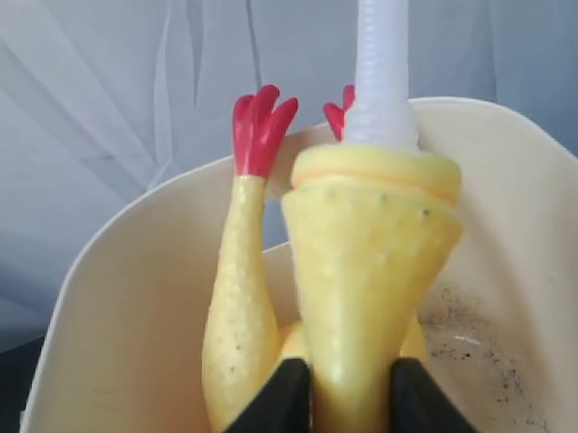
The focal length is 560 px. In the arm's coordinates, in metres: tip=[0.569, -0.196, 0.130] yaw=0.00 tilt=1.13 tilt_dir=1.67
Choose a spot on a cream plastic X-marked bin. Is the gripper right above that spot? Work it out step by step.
Cream plastic X-marked bin: at (567, 319)
Spot straight below the gripper: (353, 396)
Error right in the picture: about 0.065 m
Error up in the picture: about 0.063 m
Picture right, in the arm's axes = (cos(yaw), sin(yaw)) = (cos(0.00), sin(0.00)) = (1.000, 0.000)
Picture up, in the arm's axes = (-sin(yaw), cos(yaw)) = (0.000, 1.000)
Move = error right * picture right + error up * picture up = 0.065 * (1.000, 0.000) + 0.063 * (0.000, 1.000) = (0.065, 0.063) m
New position = tip + move = (0.569, -0.196) + (0.065, 0.063) = (0.634, -0.133) m
Length of the move = sqrt(0.065^2 + 0.063^2) = 0.091 m
Lined up (within 0.02 m)? 0.091 >= 0.02, so no
